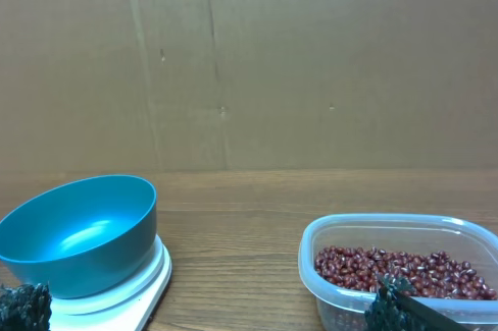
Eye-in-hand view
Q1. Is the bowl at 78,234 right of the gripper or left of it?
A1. left

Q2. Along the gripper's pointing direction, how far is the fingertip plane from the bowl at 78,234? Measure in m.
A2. 0.272m

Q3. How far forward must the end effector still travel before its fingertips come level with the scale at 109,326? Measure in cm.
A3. 14.8cm

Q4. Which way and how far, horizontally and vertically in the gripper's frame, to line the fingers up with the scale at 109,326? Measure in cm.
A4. 9.6cm to the left / 17.6cm down

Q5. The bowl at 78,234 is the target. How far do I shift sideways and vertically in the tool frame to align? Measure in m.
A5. 0.169m to the left / 0.159m down

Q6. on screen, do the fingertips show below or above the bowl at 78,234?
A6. below

